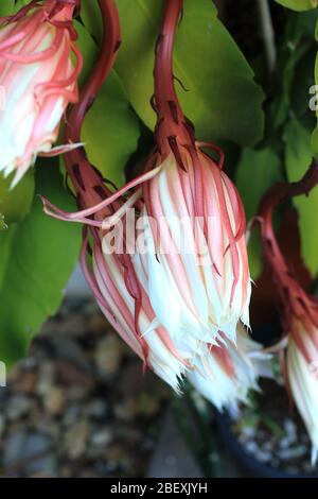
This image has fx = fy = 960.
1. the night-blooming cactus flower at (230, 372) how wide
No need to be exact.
54 millimeters
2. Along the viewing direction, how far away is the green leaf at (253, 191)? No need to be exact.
775 millimeters
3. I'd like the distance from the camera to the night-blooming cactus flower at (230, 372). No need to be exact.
678 millimeters
